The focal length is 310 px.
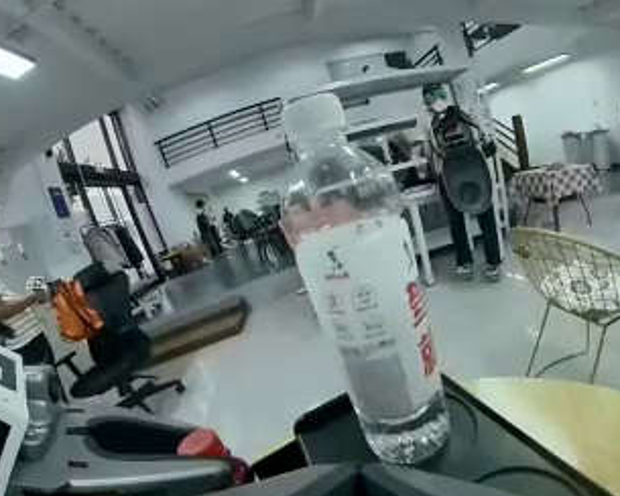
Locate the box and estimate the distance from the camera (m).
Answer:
(529, 456), 0.133 m

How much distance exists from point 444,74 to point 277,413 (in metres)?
3.486

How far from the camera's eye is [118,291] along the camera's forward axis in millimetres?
2175

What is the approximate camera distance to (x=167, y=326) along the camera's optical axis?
3.477 m

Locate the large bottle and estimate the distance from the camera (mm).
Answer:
(366, 301), 146 mm

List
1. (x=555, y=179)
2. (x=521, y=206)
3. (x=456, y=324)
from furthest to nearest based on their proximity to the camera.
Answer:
1. (x=521, y=206)
2. (x=555, y=179)
3. (x=456, y=324)

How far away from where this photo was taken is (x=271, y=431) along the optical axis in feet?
4.645

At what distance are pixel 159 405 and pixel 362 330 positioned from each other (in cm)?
252.2

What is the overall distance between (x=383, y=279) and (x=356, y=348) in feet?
0.134

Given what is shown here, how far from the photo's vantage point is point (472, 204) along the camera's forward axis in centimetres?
205.0

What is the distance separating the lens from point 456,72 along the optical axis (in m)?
2.921

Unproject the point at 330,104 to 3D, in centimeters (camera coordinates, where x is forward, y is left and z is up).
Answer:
(15.1, -0.9, 7.1)

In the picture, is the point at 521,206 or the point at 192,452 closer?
the point at 192,452

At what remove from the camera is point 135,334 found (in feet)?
6.416

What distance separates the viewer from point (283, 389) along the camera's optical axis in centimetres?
175.5

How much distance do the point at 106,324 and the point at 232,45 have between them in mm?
3008

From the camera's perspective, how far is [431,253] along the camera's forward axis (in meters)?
3.239

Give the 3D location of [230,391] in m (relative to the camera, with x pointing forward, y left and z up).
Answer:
(1.943, 0.568, -0.954)

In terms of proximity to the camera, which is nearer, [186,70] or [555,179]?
[555,179]
